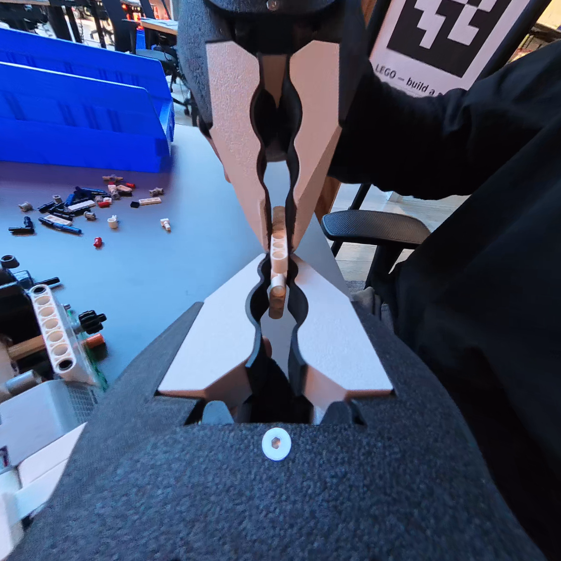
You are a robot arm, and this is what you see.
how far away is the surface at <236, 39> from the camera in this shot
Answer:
around 12 cm
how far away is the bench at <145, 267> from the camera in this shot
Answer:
around 22 cm
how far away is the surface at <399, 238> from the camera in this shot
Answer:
around 43 cm
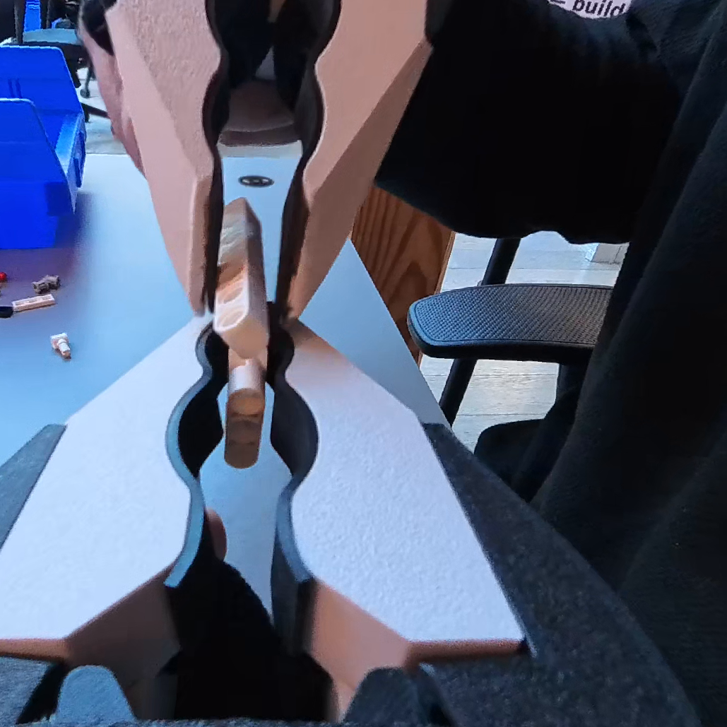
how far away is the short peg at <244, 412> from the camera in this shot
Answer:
around 10 cm
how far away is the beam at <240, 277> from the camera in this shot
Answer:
around 11 cm
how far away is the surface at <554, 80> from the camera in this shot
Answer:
around 27 cm
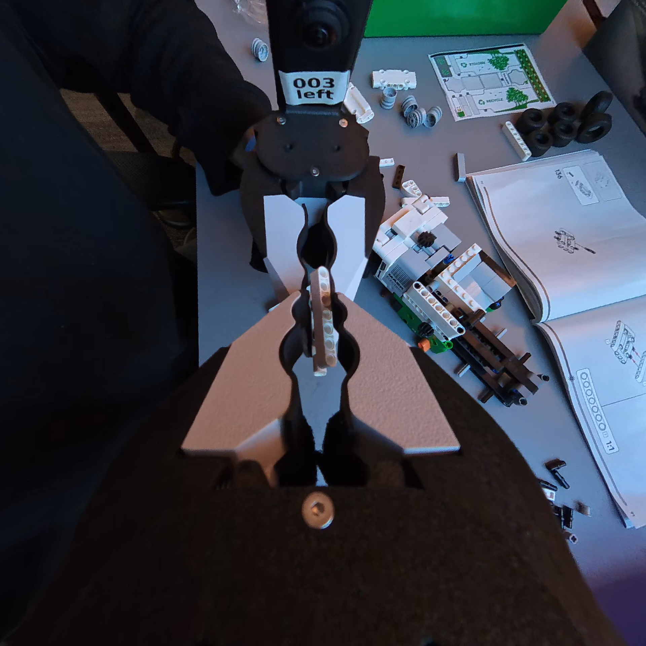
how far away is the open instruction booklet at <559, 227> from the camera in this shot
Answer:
around 31 cm
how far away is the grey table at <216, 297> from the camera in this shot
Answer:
around 28 cm
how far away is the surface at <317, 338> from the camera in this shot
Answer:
around 14 cm
